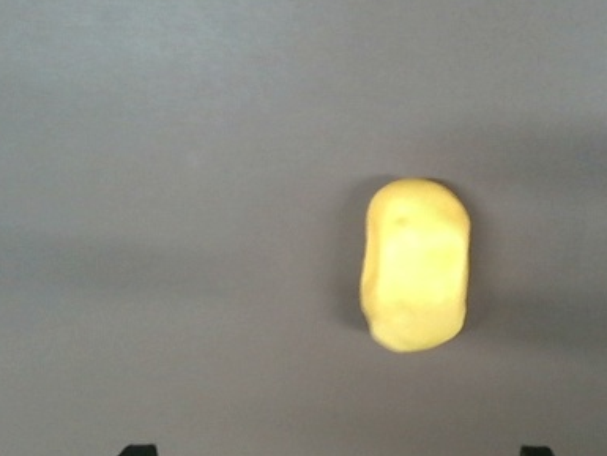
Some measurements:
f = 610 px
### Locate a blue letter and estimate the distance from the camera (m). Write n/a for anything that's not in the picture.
n/a

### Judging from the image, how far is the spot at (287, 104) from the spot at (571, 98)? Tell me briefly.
Looks like 0.145 metres.

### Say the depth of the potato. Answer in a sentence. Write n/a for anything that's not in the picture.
Its depth is about 0.279 metres.

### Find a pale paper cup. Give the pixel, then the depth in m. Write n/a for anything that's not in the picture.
n/a

